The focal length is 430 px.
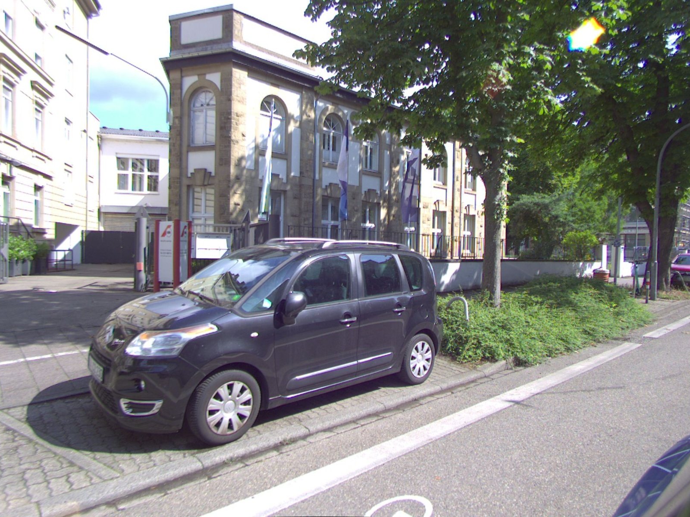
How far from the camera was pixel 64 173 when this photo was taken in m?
23.6

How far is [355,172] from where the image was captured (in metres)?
19.4

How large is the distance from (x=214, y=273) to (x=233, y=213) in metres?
10.7

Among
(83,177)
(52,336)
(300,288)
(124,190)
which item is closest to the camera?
(300,288)

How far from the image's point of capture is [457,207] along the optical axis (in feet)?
81.3

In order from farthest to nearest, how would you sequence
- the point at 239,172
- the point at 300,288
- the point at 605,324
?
the point at 239,172 > the point at 605,324 > the point at 300,288

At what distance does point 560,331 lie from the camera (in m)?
7.35

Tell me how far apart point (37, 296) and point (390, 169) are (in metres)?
15.5

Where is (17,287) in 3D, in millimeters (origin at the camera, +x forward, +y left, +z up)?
(11265, 8970, -768)

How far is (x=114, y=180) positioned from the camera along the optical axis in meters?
29.8

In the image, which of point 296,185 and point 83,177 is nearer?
point 296,185

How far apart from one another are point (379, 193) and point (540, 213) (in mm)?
20456

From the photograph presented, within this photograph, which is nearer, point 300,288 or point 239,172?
point 300,288

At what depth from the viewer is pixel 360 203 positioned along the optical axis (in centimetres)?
1960

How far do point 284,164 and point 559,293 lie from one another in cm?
1101

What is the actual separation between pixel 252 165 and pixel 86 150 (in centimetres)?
1749

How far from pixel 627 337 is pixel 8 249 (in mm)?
17635

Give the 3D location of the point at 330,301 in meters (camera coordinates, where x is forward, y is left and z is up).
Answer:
(4.11, 0.14, -0.39)

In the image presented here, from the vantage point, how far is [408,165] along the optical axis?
1404 centimetres

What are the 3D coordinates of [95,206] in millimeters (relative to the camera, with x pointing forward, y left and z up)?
(28743, 17319, 3488)

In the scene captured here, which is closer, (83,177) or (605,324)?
(605,324)

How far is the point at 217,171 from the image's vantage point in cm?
1524

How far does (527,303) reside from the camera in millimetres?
8325
